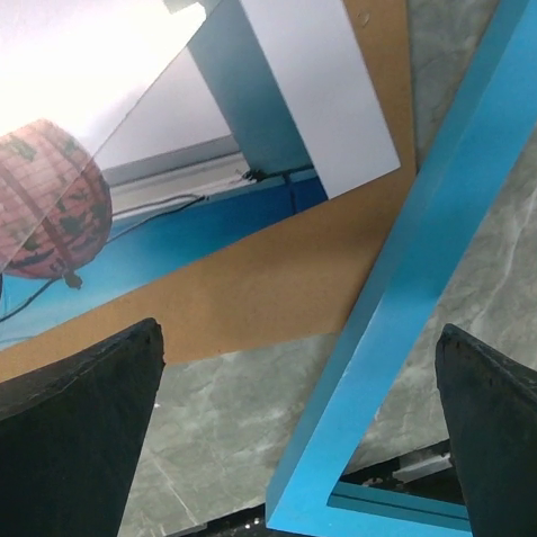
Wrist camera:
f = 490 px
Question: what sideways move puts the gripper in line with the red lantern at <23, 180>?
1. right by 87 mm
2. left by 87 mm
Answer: 2

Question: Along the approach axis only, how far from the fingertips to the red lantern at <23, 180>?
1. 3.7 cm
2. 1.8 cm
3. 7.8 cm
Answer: 1

